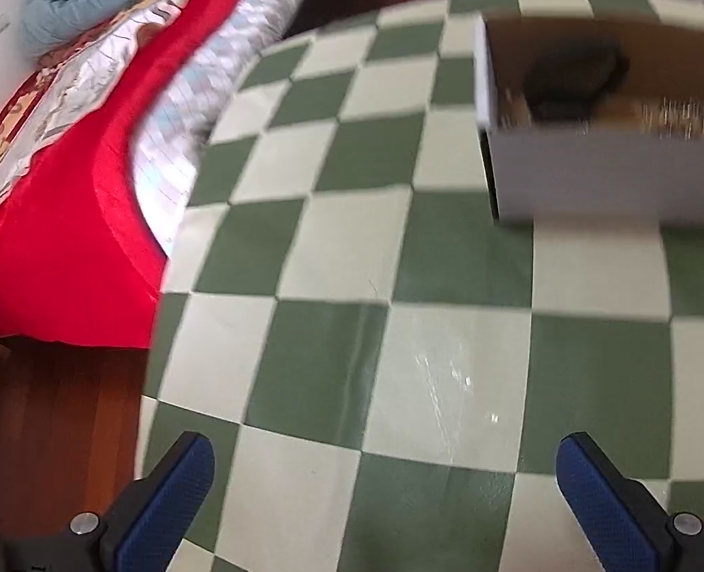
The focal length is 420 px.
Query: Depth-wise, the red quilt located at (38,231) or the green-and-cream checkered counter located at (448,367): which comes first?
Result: the green-and-cream checkered counter
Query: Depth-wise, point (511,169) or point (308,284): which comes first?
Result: point (511,169)
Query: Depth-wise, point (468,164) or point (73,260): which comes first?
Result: point (468,164)
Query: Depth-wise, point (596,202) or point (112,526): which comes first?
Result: point (112,526)
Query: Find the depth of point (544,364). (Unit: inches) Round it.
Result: about 7 inches
